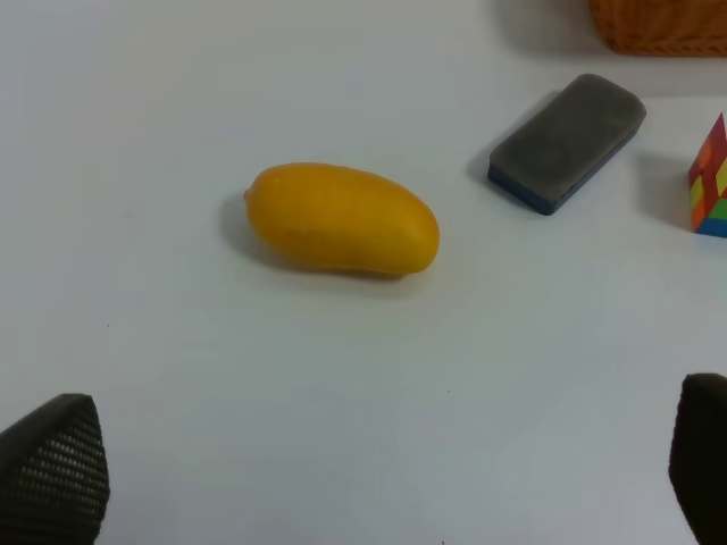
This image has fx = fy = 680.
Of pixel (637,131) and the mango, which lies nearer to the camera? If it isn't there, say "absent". the mango
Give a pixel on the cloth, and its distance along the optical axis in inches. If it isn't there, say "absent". absent
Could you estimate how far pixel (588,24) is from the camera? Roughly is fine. approx. 17 inches
